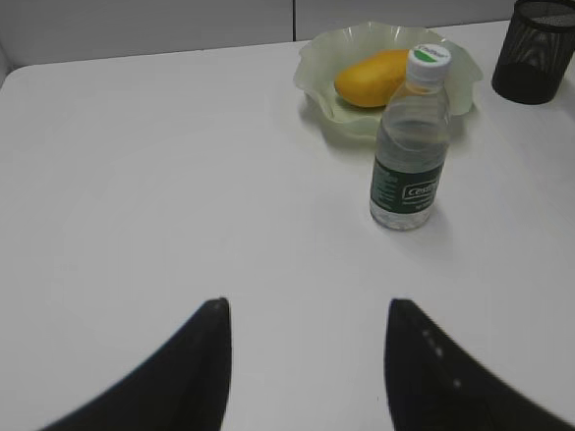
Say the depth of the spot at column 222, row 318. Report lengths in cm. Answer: Maybe 10.7 centimetres.
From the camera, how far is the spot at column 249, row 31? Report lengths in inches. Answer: Around 26.7 inches.
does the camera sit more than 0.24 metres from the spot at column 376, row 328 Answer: yes
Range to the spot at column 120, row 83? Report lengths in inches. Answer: The camera is 24.8 inches from the spot at column 120, row 83.
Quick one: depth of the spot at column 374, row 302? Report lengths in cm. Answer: That's 39.4 centimetres.
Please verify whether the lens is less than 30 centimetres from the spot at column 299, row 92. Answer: no
